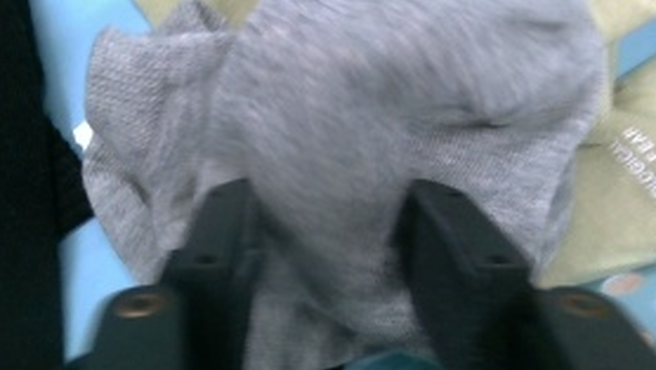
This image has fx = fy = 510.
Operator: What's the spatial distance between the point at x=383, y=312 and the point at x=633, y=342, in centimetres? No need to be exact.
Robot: About 4 centimetres.
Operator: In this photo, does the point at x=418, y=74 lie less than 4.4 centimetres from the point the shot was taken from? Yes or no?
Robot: No.
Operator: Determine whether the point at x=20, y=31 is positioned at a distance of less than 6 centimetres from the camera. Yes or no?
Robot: No.
